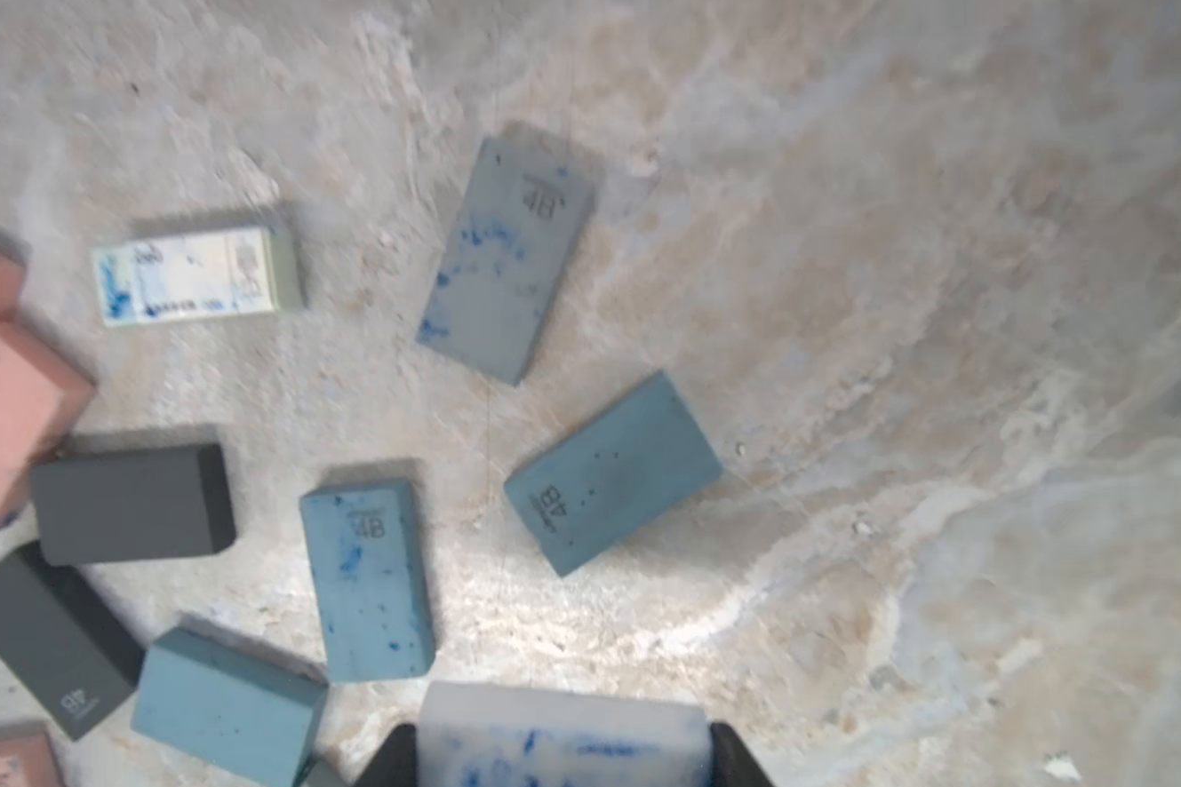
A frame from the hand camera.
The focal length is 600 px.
Input: Treated as a south-up map, would the pink eraser @ (3, 784) lie to the south of the black eraser @ (134, 503)?
Output: no
Input: Would the pink eraser @ (3, 784) sit on the right once the photo is rotated through 180 degrees?
Output: yes
Input: If the wrist rolled 180 degrees so the camera is upside down, would the pink eraser @ (3, 784) show up to the right or left of the white eraser @ (211, 274)?
Output: right
Input: If the right half of the photo were blacked out, could you still see the black eraser @ (134, 503)?
Output: yes
